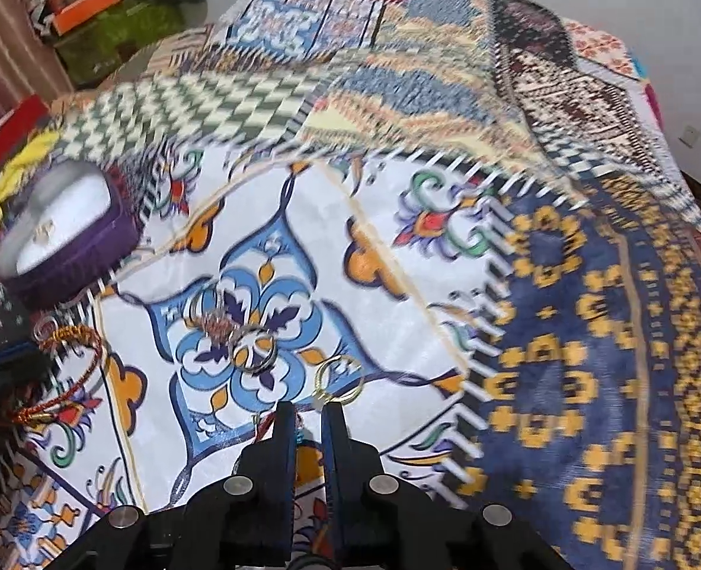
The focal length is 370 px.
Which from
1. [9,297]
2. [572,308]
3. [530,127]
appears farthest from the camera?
[530,127]

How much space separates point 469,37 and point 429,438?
54.8 centimetres

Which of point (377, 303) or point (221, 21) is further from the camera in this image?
point (221, 21)

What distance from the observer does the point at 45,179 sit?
18.5 cm

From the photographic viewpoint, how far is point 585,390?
0.10m

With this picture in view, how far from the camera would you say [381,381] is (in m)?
0.14

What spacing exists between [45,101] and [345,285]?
1894 mm

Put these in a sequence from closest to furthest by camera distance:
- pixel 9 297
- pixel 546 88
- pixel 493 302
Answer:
1. pixel 493 302
2. pixel 9 297
3. pixel 546 88

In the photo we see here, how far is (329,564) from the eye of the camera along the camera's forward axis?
91 mm

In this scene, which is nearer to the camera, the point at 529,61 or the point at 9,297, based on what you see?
the point at 9,297

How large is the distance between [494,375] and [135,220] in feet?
0.71

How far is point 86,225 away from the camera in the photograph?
0.15 metres

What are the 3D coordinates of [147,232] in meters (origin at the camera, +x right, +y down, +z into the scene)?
(-0.119, -0.034, 0.194)

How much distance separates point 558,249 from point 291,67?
1.273 feet

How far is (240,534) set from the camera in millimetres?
59

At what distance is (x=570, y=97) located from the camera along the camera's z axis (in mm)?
386

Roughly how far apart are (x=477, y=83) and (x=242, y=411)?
0.37 metres

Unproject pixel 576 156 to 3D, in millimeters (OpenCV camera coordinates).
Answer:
(185, -107, 243)

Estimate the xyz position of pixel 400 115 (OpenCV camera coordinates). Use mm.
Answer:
(33, -105, 210)

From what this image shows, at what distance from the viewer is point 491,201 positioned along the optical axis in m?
0.17

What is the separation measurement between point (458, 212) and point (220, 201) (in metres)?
0.12

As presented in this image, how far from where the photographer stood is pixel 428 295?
153 mm

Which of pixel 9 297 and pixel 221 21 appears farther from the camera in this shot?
pixel 221 21
